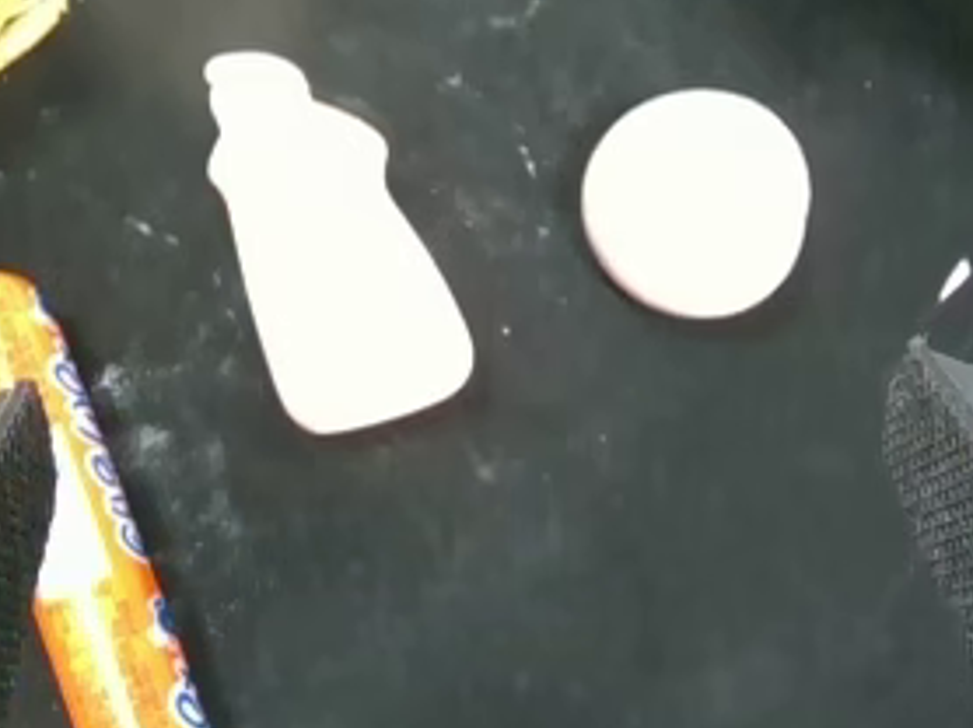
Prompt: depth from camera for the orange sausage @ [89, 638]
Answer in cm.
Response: Looks like 26.3 centimeters.

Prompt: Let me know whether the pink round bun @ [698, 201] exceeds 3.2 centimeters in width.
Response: yes

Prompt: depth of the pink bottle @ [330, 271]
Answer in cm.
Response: Close to 30.8 centimeters.

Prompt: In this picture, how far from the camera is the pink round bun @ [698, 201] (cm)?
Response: Depth: 33.1 centimeters.

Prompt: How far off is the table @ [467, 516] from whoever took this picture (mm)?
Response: Depth: 314 millimeters.

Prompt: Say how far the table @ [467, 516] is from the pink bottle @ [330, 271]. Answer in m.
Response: Just about 0.077 meters.

